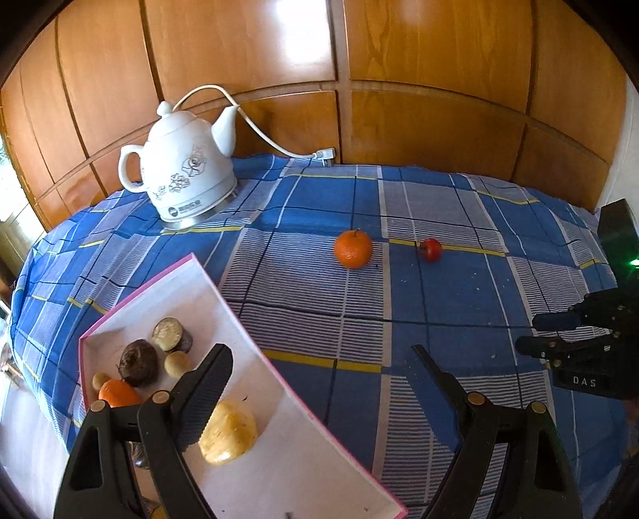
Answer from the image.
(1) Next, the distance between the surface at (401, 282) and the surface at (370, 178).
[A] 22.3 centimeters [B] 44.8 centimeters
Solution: [A] 22.3 centimeters
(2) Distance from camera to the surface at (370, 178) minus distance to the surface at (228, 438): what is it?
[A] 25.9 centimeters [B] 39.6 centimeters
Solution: [A] 25.9 centimeters
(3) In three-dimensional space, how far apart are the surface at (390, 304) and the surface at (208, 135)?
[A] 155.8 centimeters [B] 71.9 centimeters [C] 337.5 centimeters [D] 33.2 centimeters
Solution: [D] 33.2 centimeters
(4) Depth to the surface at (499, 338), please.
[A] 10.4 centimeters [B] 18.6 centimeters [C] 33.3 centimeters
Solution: [B] 18.6 centimeters
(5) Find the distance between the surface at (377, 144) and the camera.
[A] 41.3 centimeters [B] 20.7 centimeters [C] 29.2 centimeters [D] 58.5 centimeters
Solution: [A] 41.3 centimeters
